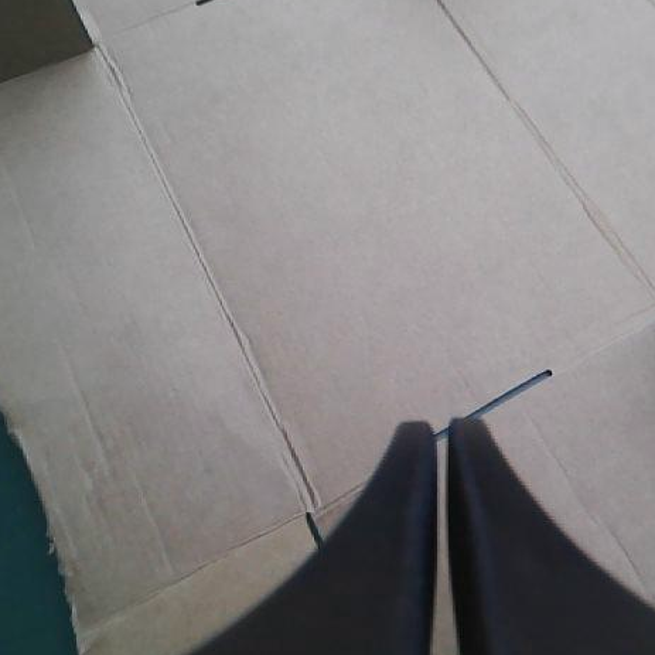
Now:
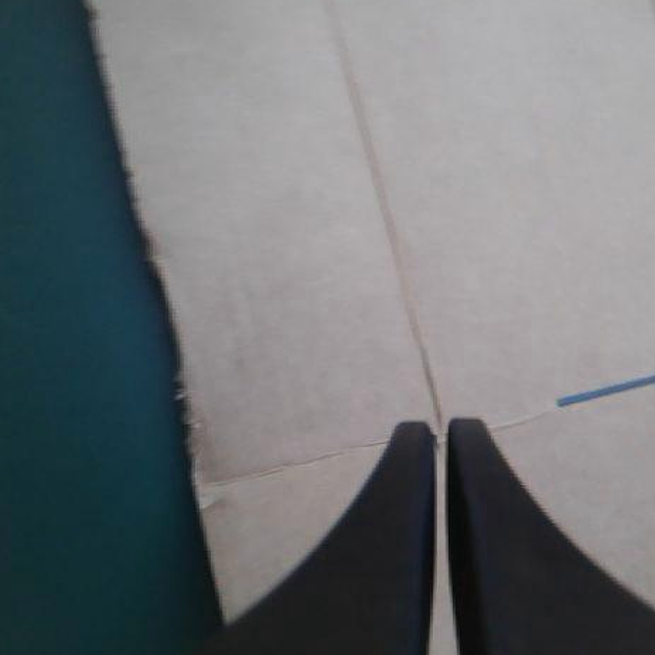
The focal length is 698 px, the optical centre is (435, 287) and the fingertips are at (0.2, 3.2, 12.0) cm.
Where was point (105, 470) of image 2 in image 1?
out of view
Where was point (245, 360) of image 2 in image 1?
[106, 498]
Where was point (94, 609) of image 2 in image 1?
out of view
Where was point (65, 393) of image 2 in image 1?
out of view
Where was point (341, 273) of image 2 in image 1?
[188, 386]
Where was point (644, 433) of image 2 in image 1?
[539, 438]
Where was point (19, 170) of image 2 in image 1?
out of view
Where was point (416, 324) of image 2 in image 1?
[271, 410]
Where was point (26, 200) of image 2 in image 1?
out of view
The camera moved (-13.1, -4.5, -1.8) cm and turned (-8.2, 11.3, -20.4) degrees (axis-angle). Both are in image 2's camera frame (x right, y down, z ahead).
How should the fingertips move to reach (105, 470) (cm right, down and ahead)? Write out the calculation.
Match in image 1: out of view, so can't triangulate
Estimated depth ≈ 26.1 cm
Right of the camera = (x - centre x) * depth / focal length = (105 - 435) * 26.1 / 698 = -12.3 cm
Down from the camera = (y - centre y) * depth / focal length = (470 - 287) * 26.1 / 698 = 6.8 cm
From the fingertips = (right, down, depth) - fingertips = (-12.3, 6.8, 26.1) - (0.2, 3.2, 12.0) = (-12.5, 3.6, 14.1) cm
Between the fingers? no
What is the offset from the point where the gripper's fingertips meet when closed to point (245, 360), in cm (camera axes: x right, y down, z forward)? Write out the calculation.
Match in image 1: (106, 498)
Lens distortion: small
Without the rotation = (106, 498) rotated by (8.2, -11.3, 20.4) degrees = (-114, 249)
Parallax in x = -114 - 245 = -359 px
Pixels from centre = -114 - 435 = -549 px
Depth = (focal length * move right - pixels from centre * move ahead) / parallax = (698 * (-13.1) - (-549) * (-1.8)) / (-359) = (-9143.8 - 988.2) / (-359) = -10132 / (-359) = 28.2 cm
Right of the camera = (x - centre x) * depth / focal length = (245 - 435) * 28.2 / 698 = -7.7 cm
Down from the camera = (y - centre y) * depth / focal length = (360 - 287) * 28.2 / 698 = 2.9 cm
From the fingertips = (right, down, depth) - fingertips = (-7.7, 2.9, 28.2) - (0.2, 3.2, 12.0) = (-7.9, -0.3, 16.2) cm
Between the fingers? no
